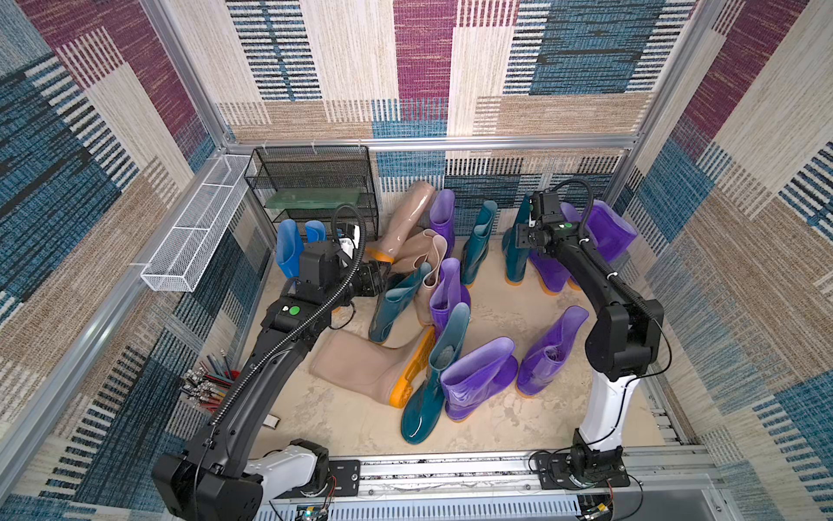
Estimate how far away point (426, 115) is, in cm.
91.0
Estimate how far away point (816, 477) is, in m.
0.564
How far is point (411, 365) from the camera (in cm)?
85.6
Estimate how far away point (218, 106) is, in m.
0.879
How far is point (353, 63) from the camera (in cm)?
80.0
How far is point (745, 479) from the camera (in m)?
0.693
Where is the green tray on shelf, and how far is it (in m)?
(281, 198), 1.005 m
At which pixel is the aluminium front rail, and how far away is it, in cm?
(705, 486), 73.7 cm
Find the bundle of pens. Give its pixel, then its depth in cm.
(198, 384), 72.7 cm
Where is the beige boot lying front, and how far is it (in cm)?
(379, 374), 86.1 cm
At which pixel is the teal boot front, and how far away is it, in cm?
(423, 410), 79.2 cm
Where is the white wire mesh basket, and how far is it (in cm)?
(178, 264), 71.3 cm
